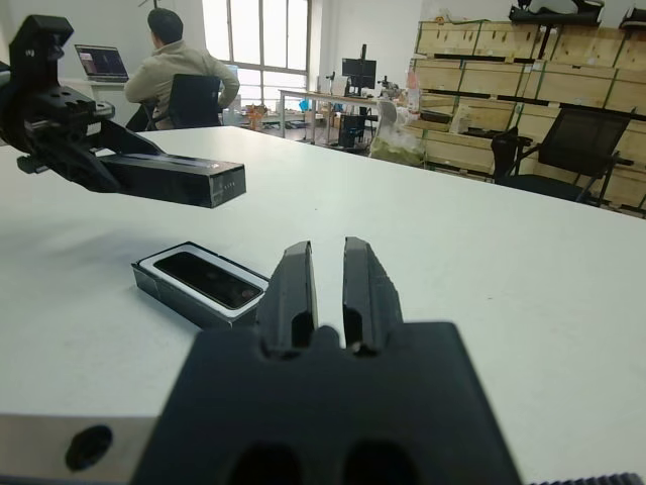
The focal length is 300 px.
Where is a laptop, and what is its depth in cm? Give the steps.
Pixel: (102, 63)
Endpoints: (100, 81), (102, 47)
Size in pixels = sqrt((102 - 100)^2 + (81 - 47)^2) = 34 px
True size: about 26.1 cm
Distance = focal length * true size / size in pixels = 300 * 26.1 / 34 = 230.3 cm
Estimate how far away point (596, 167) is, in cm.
191.5
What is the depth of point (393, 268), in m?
0.288
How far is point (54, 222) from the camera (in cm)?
30.9
